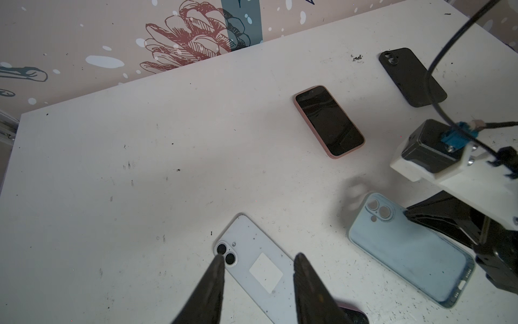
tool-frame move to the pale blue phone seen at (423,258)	right: 0.221 meters, down: 0.131 meters, forward: 0.096 meters
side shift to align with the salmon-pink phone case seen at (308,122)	right: 0.103 meters
